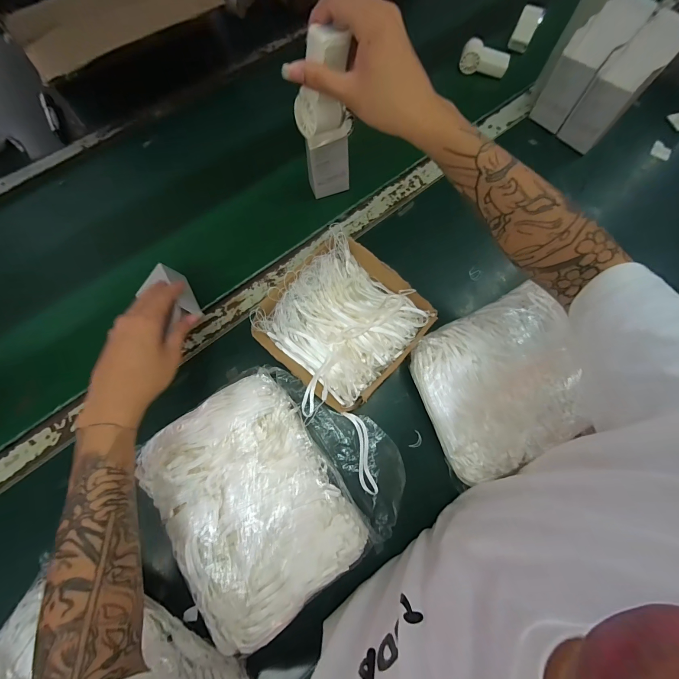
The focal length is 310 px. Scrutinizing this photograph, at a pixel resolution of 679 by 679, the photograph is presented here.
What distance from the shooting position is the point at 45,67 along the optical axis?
19.89 inches

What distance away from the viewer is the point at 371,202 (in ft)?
1.758

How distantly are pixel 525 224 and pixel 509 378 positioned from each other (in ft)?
0.639

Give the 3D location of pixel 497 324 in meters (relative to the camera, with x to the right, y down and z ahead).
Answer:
(0.212, -0.021, 0.420)

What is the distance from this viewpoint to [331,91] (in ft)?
0.979

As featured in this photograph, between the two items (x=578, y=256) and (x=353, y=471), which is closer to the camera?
(x=578, y=256)

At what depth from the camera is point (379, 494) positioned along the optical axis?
400 millimetres

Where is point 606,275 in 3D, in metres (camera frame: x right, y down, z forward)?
(0.246, -0.059, 0.287)

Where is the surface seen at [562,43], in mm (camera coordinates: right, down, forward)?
(367, -488, 513)

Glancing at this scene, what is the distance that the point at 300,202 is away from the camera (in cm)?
63.9

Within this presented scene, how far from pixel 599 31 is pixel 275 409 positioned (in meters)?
0.744

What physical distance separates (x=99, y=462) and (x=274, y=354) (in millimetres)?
214

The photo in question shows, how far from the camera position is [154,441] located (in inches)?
15.27

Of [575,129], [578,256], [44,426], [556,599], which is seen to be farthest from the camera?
[575,129]

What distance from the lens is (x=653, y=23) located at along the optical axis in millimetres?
448

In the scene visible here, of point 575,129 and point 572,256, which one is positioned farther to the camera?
point 575,129

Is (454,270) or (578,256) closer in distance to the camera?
(578,256)

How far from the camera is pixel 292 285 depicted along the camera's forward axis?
446 mm

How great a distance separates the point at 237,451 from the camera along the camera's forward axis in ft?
1.240

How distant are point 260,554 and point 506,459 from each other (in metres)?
0.318

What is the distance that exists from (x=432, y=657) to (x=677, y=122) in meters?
0.939

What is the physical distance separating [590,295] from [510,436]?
200 mm

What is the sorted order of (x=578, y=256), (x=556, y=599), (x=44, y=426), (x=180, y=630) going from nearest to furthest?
(x=556, y=599), (x=578, y=256), (x=180, y=630), (x=44, y=426)
